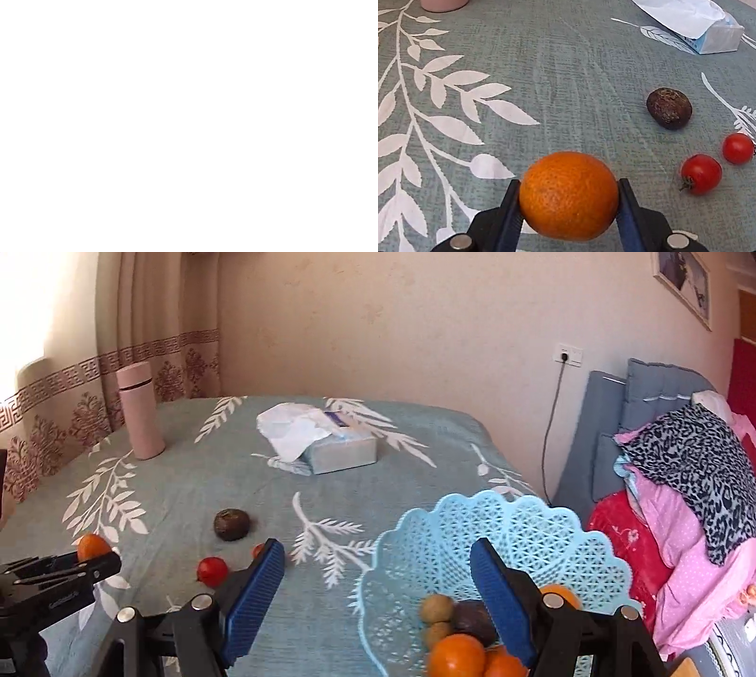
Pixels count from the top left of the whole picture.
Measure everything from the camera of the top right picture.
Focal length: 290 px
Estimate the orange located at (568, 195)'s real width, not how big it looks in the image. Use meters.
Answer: 0.038 m.
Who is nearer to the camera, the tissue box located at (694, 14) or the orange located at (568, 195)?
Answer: The orange.
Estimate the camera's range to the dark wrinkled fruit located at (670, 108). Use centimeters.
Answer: 21.9 cm.
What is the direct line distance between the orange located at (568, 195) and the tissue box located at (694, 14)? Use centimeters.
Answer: 29.4 cm.
